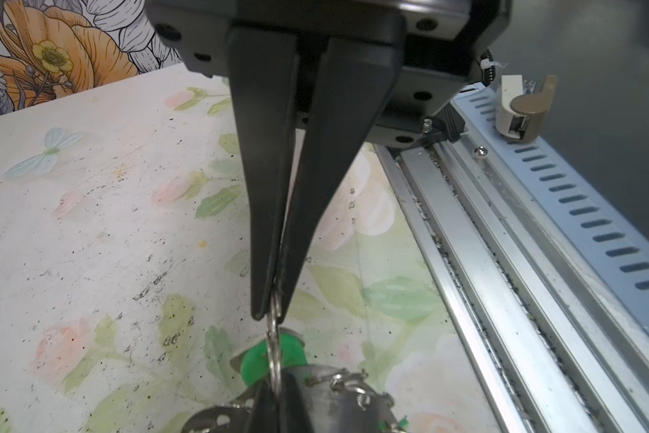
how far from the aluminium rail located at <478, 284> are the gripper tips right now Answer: roughly 177 mm
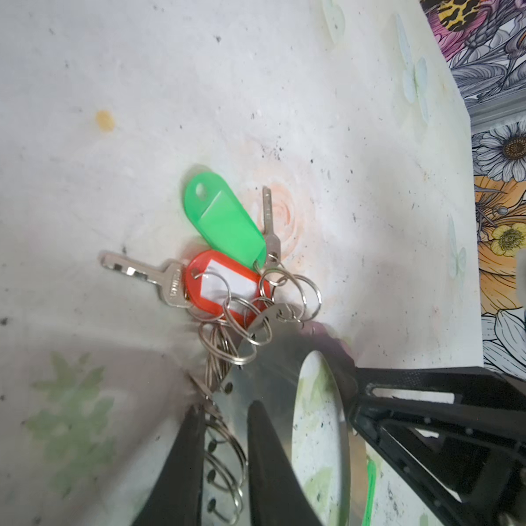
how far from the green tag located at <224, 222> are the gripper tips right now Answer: roughly 68 mm
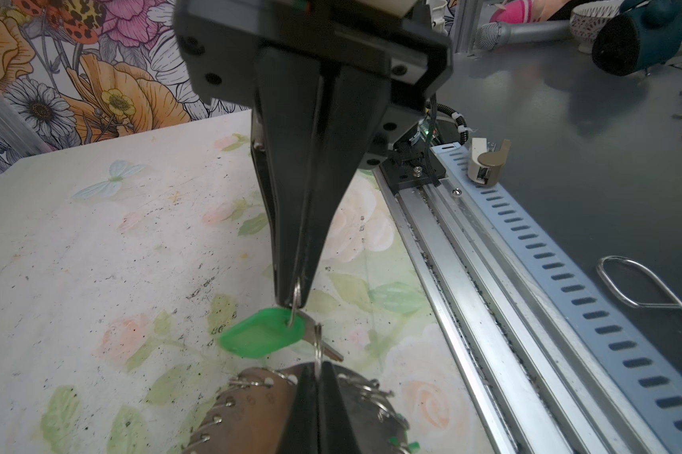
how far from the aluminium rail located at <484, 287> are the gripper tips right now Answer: roughly 203 mm
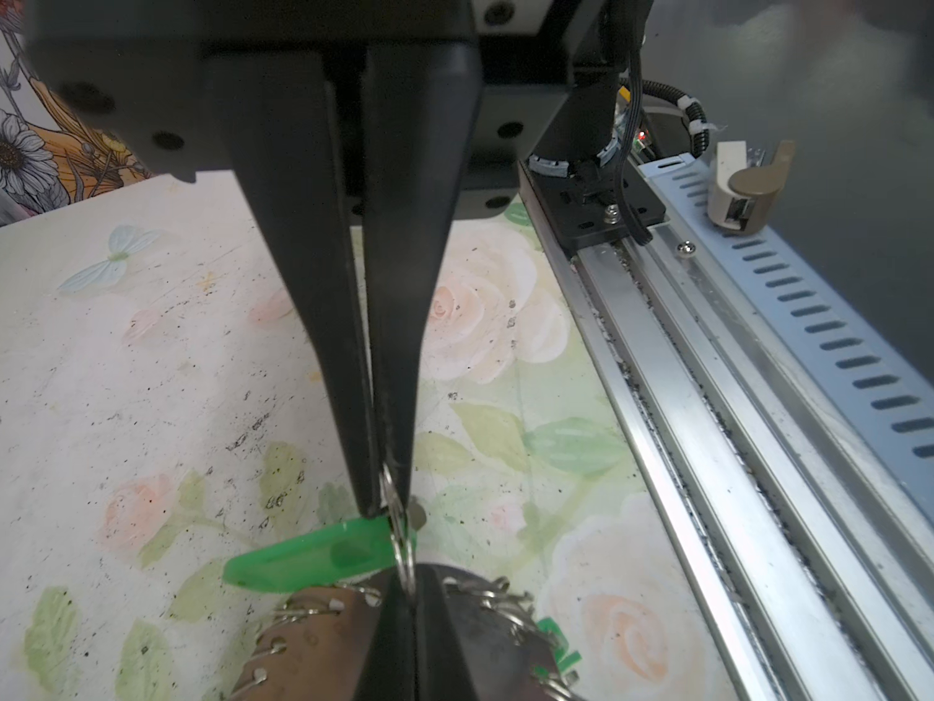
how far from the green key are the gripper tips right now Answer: roughly 25 mm
